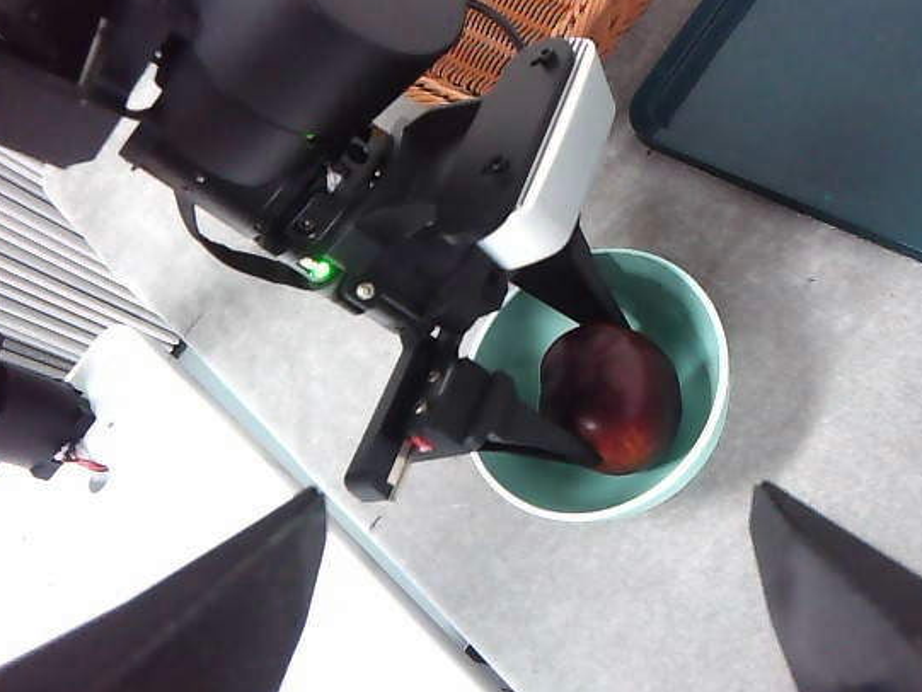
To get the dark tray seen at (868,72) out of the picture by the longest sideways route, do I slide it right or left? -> Left
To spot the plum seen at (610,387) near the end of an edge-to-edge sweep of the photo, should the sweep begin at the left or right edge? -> Left
